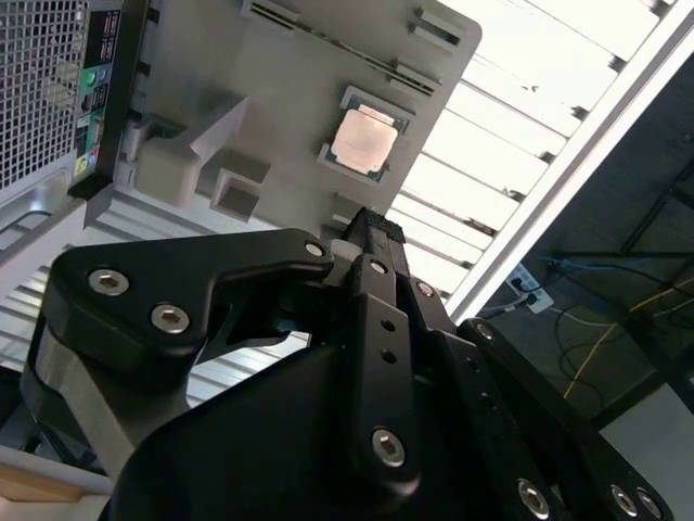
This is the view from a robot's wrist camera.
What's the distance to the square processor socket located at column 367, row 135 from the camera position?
It's about 12.9 inches away.

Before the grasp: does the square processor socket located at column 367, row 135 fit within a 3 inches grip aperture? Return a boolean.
True

